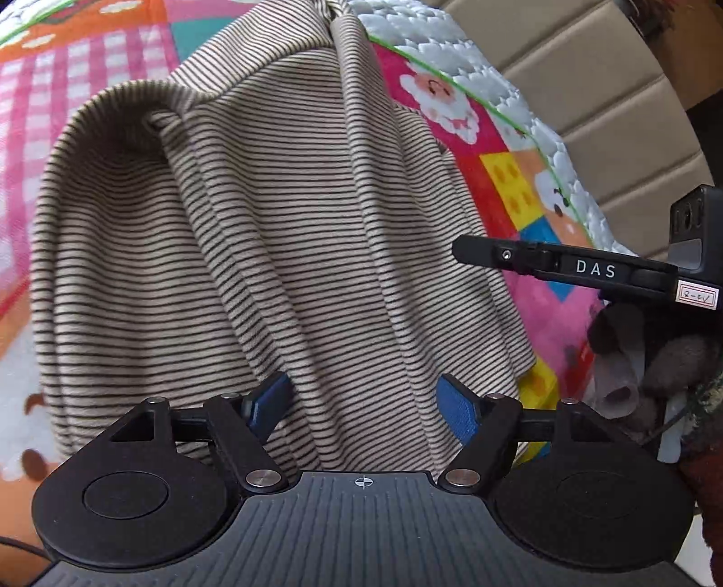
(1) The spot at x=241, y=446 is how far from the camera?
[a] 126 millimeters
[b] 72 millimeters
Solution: b
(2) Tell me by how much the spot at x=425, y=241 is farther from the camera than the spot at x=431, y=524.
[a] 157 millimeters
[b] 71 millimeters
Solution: a
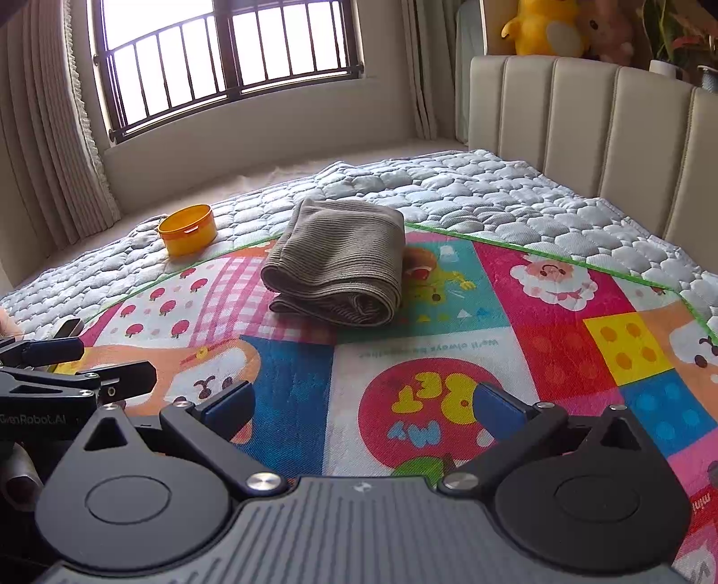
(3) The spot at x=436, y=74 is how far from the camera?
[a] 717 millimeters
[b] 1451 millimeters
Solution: b
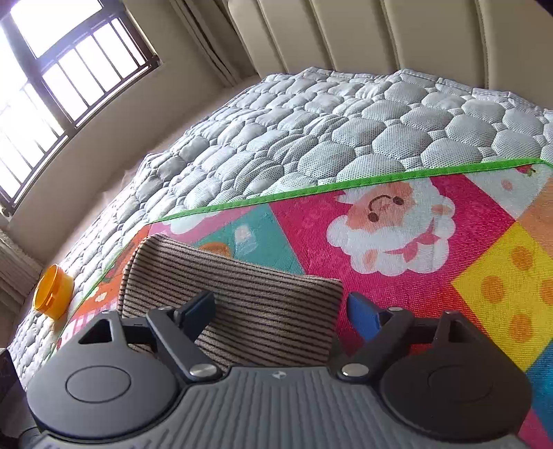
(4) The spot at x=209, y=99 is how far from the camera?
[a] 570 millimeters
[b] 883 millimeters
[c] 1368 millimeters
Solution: c
